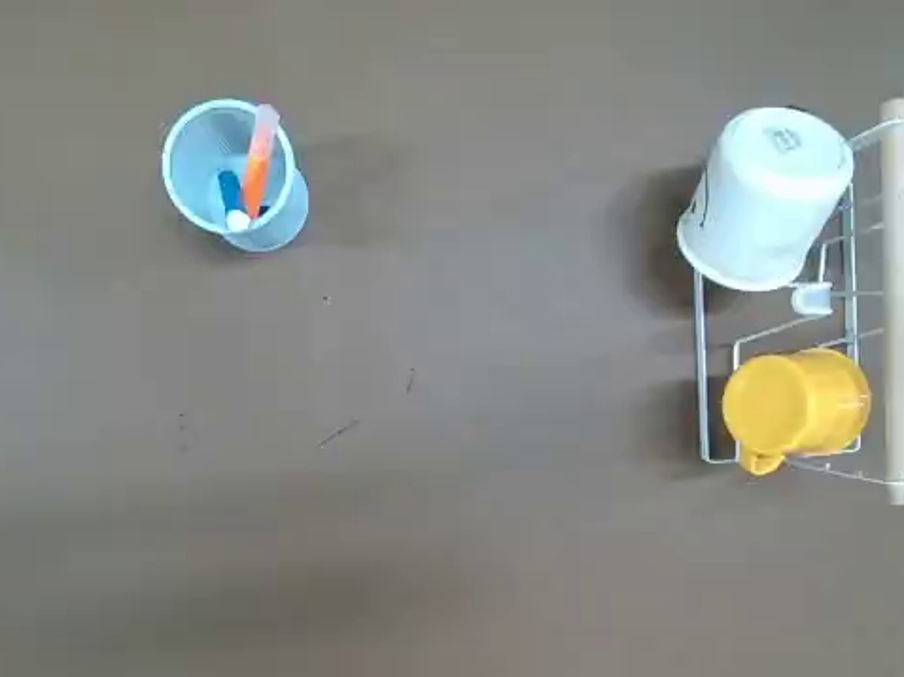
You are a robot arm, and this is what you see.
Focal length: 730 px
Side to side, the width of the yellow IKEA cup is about 10 cm.
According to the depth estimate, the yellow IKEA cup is 47 cm from the camera.
